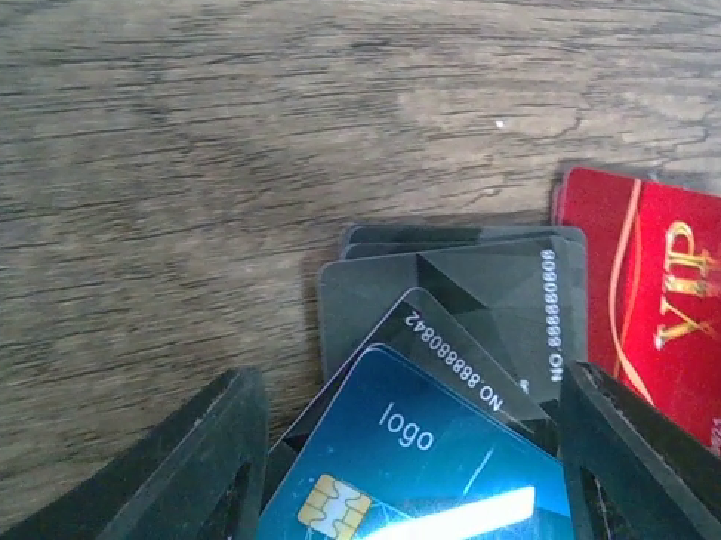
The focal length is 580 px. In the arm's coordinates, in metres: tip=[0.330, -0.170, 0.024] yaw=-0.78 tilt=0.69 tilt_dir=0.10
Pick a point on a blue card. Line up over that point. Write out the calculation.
Blue card: at (401, 462)
Going straight down, the gripper lands at: (392, 389)
Offset right in the picture ≈ 0.002 m
Offset up in the picture ≈ -0.013 m
Picture right, in the arm's axes = (cos(yaw), sin(yaw)) = (cos(-0.78), sin(-0.78)) = (0.711, -0.703)
Picture up, in the arm's axes = (-sin(yaw), cos(yaw)) = (0.703, 0.711)
Move = offset right · picture right + offset up · picture up = 0.002 · (0.711, -0.703) + (-0.013) · (0.703, 0.711) = (-0.008, -0.011) m
Target = tip + move = (0.330, -0.170) + (-0.008, -0.011) = (0.322, -0.181) m
Length of the move = √((-0.008)² + (-0.011)²) = 0.014 m
Lined up to begin with (within 0.02 m)? 0.014 < 0.02, so yes
